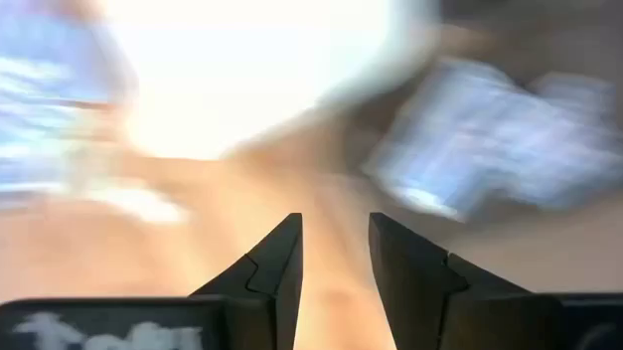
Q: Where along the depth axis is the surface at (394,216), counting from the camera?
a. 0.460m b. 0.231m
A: b
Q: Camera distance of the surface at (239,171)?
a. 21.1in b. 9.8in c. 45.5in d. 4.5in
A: b
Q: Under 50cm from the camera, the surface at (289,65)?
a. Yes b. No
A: a
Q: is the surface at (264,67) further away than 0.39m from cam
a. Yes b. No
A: b
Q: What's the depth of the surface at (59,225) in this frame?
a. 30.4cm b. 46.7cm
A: a
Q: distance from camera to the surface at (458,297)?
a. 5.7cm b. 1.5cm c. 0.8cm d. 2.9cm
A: a
